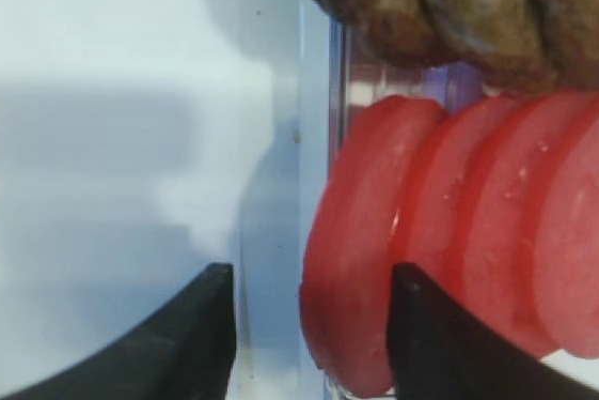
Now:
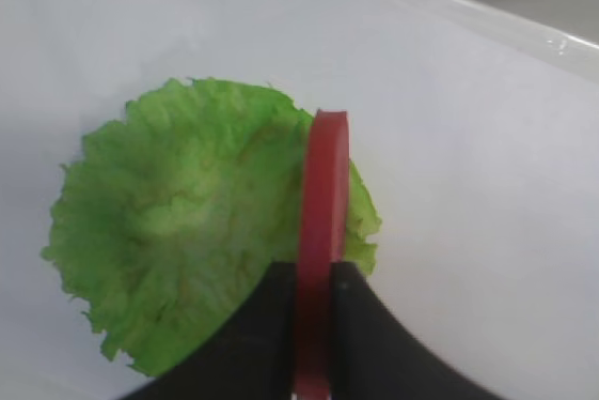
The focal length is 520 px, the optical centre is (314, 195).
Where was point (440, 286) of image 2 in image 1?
[3, 107]
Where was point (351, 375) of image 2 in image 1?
on the gripper
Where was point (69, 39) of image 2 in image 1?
out of view
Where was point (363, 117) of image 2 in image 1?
out of view
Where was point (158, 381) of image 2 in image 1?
on the gripper
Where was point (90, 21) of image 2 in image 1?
out of view
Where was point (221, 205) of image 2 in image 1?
out of view
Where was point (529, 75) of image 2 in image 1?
out of view
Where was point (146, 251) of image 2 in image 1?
out of view
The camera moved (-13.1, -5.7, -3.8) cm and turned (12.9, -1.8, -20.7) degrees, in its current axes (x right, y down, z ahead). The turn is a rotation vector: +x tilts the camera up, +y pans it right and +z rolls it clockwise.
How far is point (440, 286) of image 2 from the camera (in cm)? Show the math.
Same point in image 1: (3, 107)
Lens distortion: small
With the camera's turn undone = (3, 107) rotated by (-12.9, 1.8, 20.7) degrees = (63, 127)
Shift in x = 63 - 440 = -377 px
Pixels from centre = 63 - 314 = -251 px
Depth = (focal length × move right - pixels from centre × move ahead) / shift = (520 × (-13.1) - (-251) × (-3.8)) / (-377) = (-6812 - 953.8) / (-377) = -7765.8 / (-377) = 20.6 cm
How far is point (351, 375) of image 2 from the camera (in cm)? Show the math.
Same point in image 1: it moves with the camera, so can't triangulate
Depth ≈ 7.5 cm
